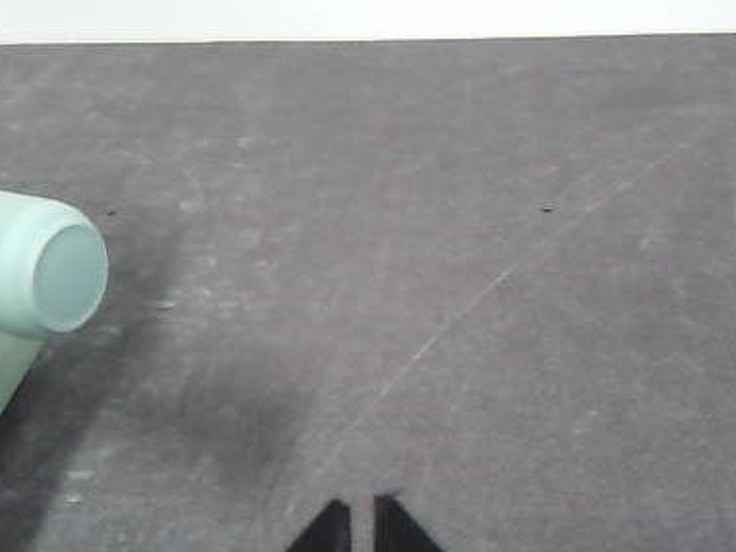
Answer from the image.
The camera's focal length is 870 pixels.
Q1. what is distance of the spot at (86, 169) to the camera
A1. 501 mm

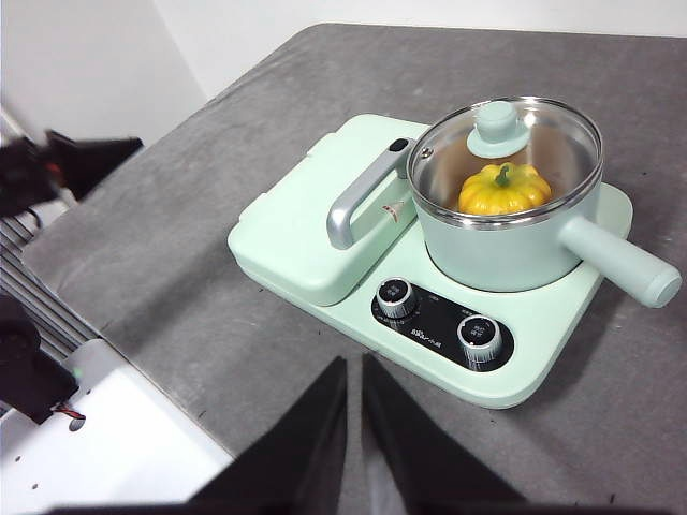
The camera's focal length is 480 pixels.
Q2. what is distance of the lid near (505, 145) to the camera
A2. 378 mm

